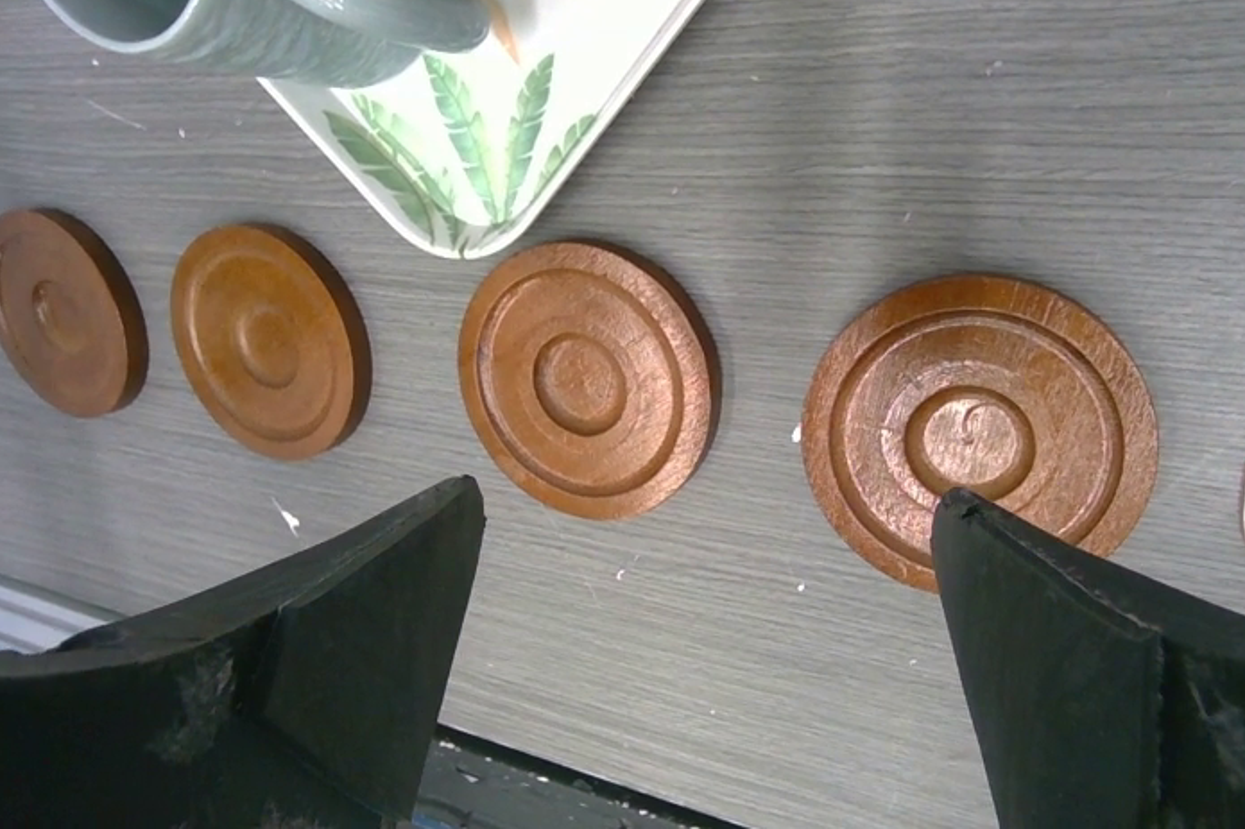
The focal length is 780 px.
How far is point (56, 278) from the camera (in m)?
0.39
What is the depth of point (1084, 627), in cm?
8.7
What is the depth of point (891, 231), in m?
0.25
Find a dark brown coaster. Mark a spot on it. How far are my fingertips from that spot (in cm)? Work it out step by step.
Where the fingertips would meet: pixel (701, 503), depth ≈ 14.9 cm
Dark brown coaster: pixel (977, 394), depth ≈ 24.5 cm
Forward = object depth - fingertip depth = 24.5 - 14.9 = 9.6 cm
Right of the fingertips ≈ 8.5 cm
Down from the fingertips ≈ -2.3 cm
Total distance = √(forward² + right² + down²) = √(9.6² + 8.5² + (-2.3)²) = 13.0 cm
